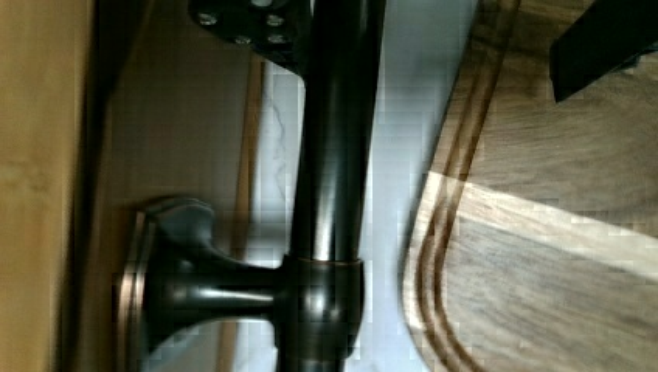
- Answer this for the image: the black bar handle at pixel (334, 155) closer to the camera than pixel (258, 65)? (Y/N)
- Y
- How do pixel (349, 19) and pixel (67, 306) compare, which is closer to the camera?
- pixel (67, 306)
- In this picture, how far from the camera is pixel (219, 313)? Roughly is fine.
- 14 cm
- Please tell me the depth of pixel (303, 152) as seen from the camera. Roughly is fine.
- 14 cm
- Work out how far pixel (252, 332) is from the camera's viewpoint. Roughly is fine.
- 22 cm
- Tell me how far into the scene pixel (213, 135) sits, measured from the camera. Roughly is fine.
- 17 cm
